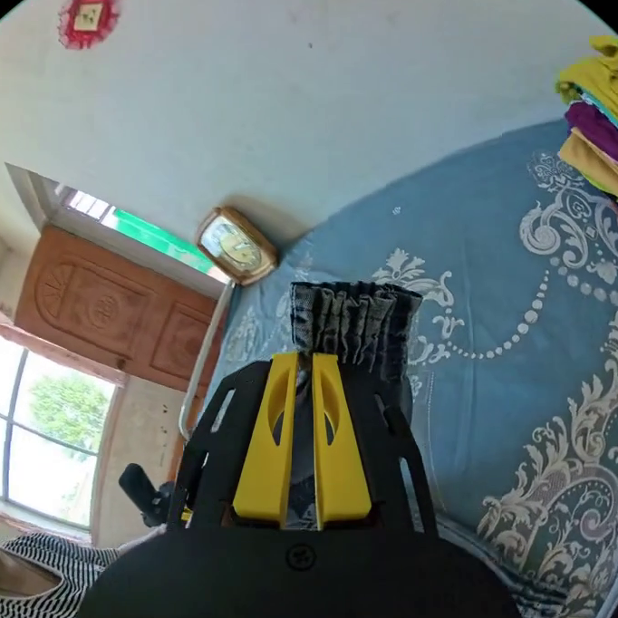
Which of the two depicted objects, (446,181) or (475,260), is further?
(446,181)

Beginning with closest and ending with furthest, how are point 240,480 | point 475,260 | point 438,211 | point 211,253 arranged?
point 240,480
point 475,260
point 438,211
point 211,253

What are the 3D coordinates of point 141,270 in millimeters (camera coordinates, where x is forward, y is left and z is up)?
(2147, 1583, 439)

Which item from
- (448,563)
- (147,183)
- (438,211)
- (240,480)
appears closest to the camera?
(448,563)

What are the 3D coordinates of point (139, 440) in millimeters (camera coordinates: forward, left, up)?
(2888, 2544, -1833)

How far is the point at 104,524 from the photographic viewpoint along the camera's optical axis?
82.25 inches

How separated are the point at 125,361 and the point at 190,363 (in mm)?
696

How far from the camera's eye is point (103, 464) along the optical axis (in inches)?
98.73

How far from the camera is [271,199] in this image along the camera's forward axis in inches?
38.48

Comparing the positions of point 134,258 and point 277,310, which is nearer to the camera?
point 277,310

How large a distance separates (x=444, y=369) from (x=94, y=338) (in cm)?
275.4

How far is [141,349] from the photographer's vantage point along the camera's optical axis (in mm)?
2176

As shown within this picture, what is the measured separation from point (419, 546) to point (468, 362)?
15.24 inches

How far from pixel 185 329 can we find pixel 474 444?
258.7 centimetres

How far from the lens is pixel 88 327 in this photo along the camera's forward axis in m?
1.875

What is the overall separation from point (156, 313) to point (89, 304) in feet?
2.252

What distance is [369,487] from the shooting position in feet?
0.189

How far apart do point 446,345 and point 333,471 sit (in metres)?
0.406

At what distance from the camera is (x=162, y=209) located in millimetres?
1122

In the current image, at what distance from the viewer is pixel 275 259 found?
1.169 meters

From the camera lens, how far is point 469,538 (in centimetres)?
19.7

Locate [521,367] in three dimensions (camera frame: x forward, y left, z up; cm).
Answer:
(28.2, -30.2, -6.4)

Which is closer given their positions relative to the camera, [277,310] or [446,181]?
[446,181]
